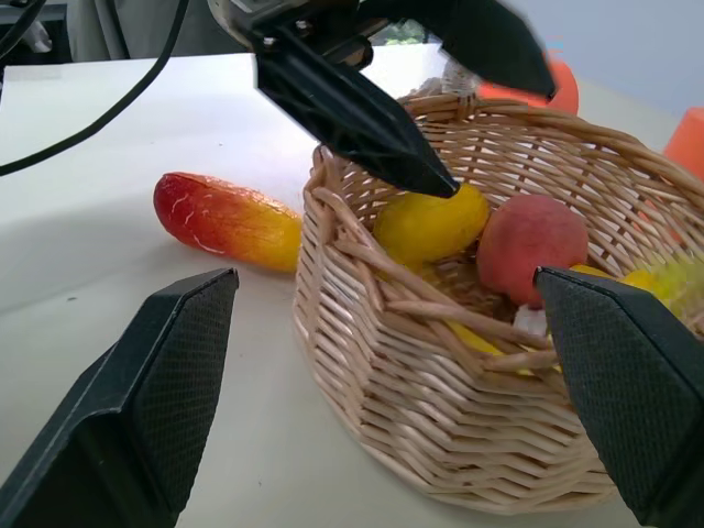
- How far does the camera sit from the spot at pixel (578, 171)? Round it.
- Roughly 26 centimeters.
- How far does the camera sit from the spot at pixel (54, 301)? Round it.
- Roughly 24 centimeters.
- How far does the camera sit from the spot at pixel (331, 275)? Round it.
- Roughly 17 centimeters.
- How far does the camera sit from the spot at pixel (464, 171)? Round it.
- Roughly 28 centimeters.
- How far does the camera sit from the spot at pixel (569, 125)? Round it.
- Roughly 25 centimeters.
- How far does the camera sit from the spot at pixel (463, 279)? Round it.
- Roughly 26 centimeters.
